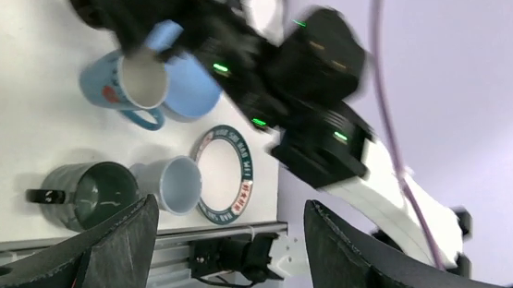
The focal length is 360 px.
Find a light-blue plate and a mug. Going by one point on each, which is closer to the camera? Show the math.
Light-blue plate: pixel (193, 95), depth ~ 67.6 cm
Mug: pixel (136, 83), depth ~ 49.1 cm
Compare the depths: 49.1 < 67.6
Closer to the camera: mug
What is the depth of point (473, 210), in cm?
75.6
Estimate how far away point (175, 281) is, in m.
0.638
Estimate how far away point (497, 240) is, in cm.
72.8
